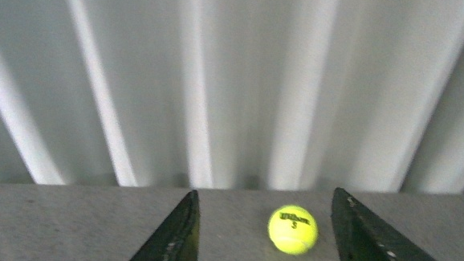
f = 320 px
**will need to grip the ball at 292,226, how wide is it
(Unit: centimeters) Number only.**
7.2

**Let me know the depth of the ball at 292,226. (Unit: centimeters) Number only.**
45.8

